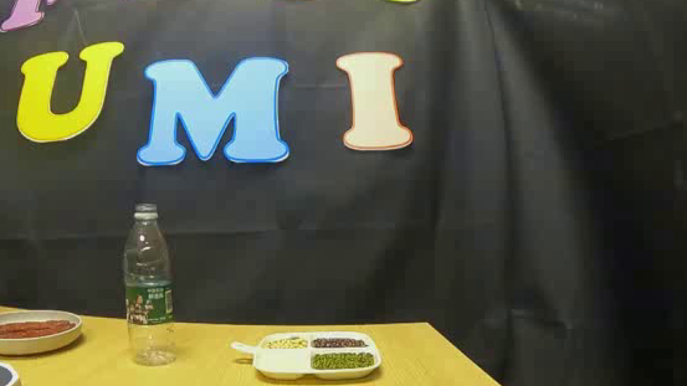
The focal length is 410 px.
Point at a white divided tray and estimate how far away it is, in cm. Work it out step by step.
Location: (280, 361)
Edges: (253, 357), (379, 354)
Size in pixels = sqrt((379 - 253)^2 + (357 - 354)^2) = 126 px
Physical size: about 15.0 cm
Distance = focal length * physical size / size in pixels = 410 * 15.0 / 126 = 48.8 cm
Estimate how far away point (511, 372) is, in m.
0.763
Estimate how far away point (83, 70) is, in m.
0.789
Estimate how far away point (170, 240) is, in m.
0.823
